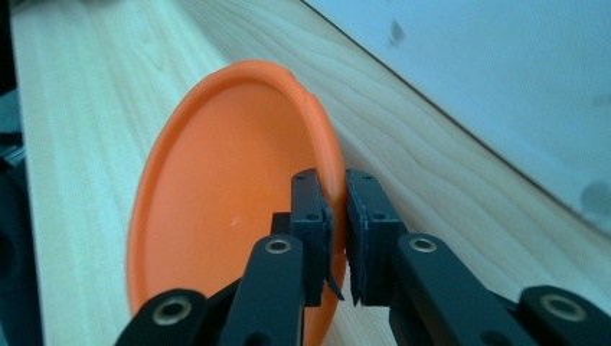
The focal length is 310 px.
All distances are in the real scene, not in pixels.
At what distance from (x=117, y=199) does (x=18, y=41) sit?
29.4cm

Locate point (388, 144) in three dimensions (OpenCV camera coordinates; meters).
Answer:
(0.051, -0.017, 0.191)

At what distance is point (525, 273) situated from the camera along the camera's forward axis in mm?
144

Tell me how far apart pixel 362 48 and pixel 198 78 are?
0.441 feet

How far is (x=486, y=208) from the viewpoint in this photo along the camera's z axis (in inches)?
6.36

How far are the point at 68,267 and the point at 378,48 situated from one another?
0.807 ft

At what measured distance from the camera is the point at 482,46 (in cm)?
13.9

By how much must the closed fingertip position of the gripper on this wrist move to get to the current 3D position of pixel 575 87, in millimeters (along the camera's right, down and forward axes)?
(91, -38, 2)

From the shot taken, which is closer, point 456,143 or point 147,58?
point 456,143

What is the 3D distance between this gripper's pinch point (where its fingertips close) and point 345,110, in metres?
0.111

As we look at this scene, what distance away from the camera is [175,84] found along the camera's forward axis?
26.0 cm

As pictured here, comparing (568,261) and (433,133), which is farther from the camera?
(433,133)

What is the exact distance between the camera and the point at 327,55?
0.788 ft

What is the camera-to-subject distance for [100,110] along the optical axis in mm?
265

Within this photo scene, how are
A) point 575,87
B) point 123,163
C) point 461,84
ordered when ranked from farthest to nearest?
point 123,163, point 461,84, point 575,87

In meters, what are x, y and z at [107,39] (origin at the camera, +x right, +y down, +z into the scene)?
(-0.201, -0.136, 0.317)

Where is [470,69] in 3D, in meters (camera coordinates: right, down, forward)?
(0.081, -0.050, 0.152)

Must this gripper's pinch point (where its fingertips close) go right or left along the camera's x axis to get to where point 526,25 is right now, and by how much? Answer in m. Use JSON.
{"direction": "right", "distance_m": 0.075}

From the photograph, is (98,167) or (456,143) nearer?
(456,143)

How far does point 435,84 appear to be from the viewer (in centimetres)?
18.0

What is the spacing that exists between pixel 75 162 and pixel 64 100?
8.2 centimetres

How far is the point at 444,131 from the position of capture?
0.187m

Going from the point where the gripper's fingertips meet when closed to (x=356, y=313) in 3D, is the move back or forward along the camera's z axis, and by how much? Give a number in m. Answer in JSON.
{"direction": "forward", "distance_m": 0.040}

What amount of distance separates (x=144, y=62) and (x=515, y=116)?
29.0cm

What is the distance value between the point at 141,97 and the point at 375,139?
0.197 metres

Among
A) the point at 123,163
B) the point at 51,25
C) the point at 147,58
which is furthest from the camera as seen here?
the point at 51,25

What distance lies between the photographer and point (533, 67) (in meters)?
0.123
